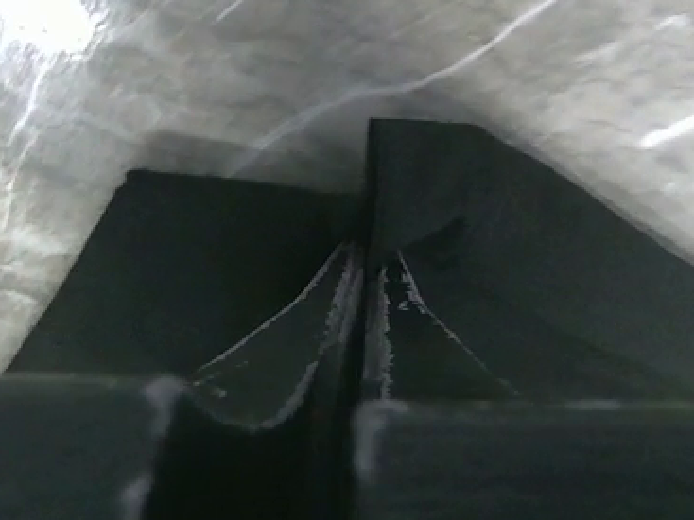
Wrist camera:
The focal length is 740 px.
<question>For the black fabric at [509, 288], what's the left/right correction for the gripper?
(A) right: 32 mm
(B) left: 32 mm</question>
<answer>A</answer>
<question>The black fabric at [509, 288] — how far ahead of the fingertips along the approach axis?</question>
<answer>9 mm</answer>
